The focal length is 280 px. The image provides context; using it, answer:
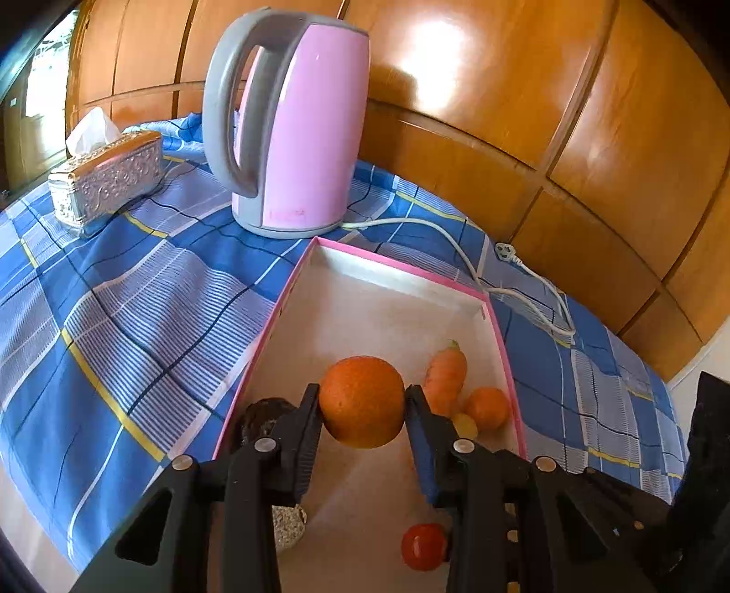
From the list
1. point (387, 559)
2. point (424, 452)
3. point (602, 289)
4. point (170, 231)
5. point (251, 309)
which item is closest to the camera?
point (424, 452)

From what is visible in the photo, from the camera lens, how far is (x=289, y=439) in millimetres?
82

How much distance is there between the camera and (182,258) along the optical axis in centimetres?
22.8

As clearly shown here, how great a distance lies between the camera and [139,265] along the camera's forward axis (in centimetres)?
21.1

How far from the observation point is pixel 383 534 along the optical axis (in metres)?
0.125

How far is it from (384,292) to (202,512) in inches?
9.19

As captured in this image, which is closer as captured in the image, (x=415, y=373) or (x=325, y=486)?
(x=325, y=486)

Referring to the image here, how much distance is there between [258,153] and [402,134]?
261 mm

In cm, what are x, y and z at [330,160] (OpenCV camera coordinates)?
(-3.2, -15.5, 24.4)

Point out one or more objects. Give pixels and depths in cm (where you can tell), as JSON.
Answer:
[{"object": "silver tissue box", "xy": [107, 178]}, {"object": "pink-rimmed tray", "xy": [402, 269], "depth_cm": 25.8}, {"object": "pink kettle", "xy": [292, 119], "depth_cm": 19.4}]

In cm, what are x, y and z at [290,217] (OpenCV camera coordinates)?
(-7.4, -10.3, 26.8)

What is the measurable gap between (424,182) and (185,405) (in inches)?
17.17

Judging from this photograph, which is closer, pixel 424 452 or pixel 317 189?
pixel 424 452

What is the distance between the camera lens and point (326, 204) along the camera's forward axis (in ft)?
0.922

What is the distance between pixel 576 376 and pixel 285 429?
369 mm

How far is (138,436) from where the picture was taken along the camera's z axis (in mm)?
116

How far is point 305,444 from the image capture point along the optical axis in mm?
82

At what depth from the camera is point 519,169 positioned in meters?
0.345
